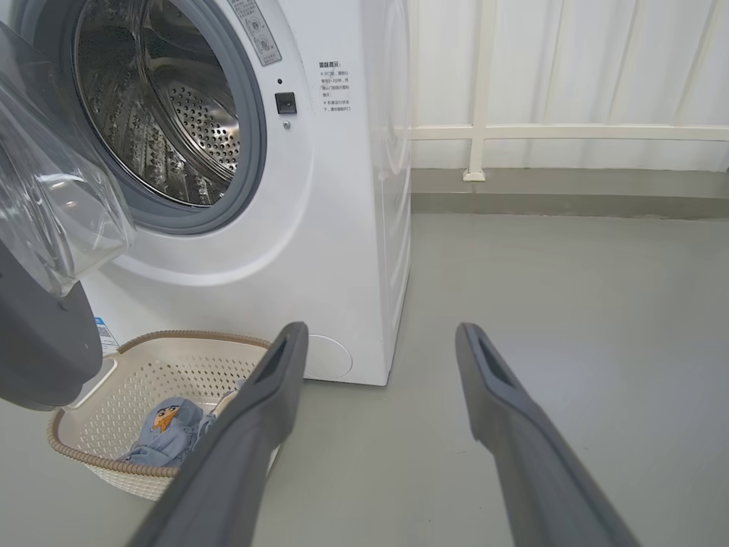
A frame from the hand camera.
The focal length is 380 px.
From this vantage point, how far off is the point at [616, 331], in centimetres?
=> It's roughly 71.2 centimetres from the lens.
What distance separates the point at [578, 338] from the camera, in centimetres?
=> It's about 70.7 centimetres away.
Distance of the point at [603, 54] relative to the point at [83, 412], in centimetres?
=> Around 140.4 centimetres.
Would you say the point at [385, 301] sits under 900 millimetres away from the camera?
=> yes
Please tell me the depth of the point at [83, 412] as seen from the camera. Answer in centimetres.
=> It's 51.0 centimetres away.
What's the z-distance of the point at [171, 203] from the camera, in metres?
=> It's 0.550 metres away.
